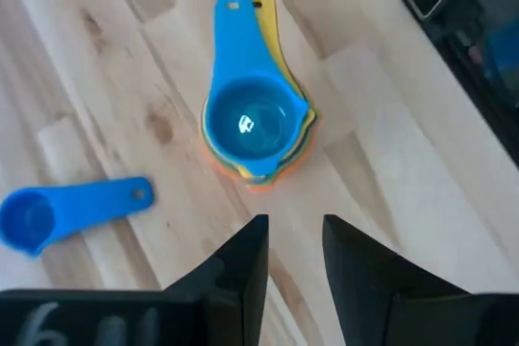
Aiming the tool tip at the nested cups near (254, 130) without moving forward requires 2.3 centimeters to the left and 1.0 centimeters up.
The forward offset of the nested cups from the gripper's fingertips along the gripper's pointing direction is 12.5 centimeters.
